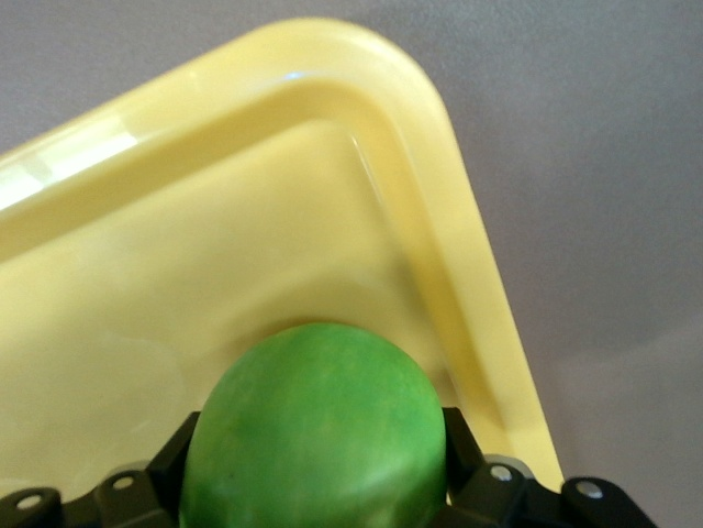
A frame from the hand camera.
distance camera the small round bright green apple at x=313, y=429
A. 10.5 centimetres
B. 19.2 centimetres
A

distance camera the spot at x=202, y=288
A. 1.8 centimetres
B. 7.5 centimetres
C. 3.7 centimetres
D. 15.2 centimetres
D

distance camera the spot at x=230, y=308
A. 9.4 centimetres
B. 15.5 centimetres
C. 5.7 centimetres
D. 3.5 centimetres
B

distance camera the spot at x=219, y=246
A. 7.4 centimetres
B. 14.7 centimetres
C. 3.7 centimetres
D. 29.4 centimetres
B

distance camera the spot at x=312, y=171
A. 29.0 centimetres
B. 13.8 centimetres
B

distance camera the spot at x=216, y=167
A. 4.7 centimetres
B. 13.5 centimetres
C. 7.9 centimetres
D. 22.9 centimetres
B

